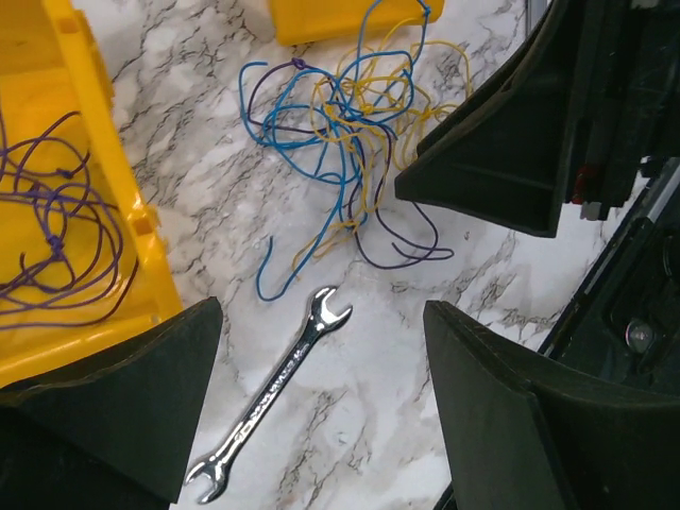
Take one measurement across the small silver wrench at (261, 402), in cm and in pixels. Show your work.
Actual span ≈ 12.2 cm
Edge pixels: (208, 478), (328, 310)
Span in pixels = √((328 − 208)² + (478 − 310)²) = 206 px
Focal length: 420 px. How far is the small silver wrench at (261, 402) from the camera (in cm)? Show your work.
Depth = focal length × actual span ÷ span in pixels = 420 × 12.2 ÷ 206 = 24.9 cm
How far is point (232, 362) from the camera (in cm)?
25.5
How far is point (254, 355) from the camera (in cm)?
25.9
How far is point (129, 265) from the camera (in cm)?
23.6
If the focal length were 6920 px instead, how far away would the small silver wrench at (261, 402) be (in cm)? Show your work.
Depth = focal length × actual span ÷ span in pixels = 6920 × 12.2 ÷ 206 = 409.8 cm
